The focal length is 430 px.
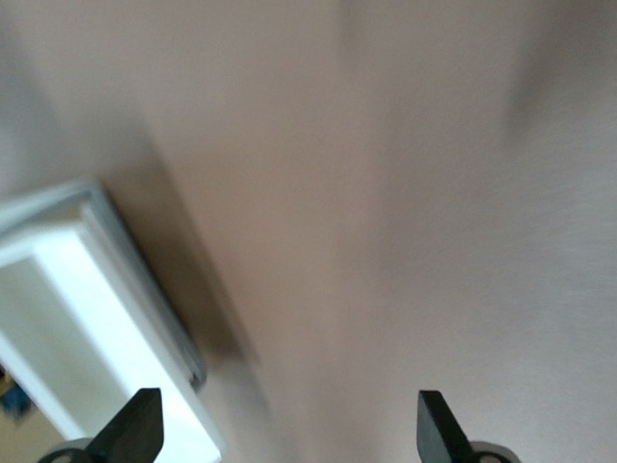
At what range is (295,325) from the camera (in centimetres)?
38.6

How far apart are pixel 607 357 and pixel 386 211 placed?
148mm

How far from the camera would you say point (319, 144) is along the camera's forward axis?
0.274m

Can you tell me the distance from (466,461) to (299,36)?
22.2cm

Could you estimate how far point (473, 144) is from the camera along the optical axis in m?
0.218

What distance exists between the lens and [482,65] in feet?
0.652

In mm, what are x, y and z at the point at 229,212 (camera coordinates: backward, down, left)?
(-359, -15, 65)

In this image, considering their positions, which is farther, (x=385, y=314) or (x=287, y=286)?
(x=287, y=286)

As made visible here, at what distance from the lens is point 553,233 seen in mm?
217

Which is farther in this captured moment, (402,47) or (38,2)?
(38,2)

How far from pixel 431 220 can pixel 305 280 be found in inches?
5.07

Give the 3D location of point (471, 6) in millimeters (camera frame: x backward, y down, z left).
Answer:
(-190, -98, -71)

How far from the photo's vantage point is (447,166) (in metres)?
0.232

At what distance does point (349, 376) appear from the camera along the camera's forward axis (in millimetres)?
378

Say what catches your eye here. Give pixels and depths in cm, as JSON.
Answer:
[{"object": "open drawer", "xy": [80, 335], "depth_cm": 45.4}]

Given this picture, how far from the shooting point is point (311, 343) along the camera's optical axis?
38.6 centimetres

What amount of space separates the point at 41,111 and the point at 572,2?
475 mm

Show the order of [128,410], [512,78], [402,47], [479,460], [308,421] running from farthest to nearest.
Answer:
[308,421] → [402,47] → [512,78] → [128,410] → [479,460]
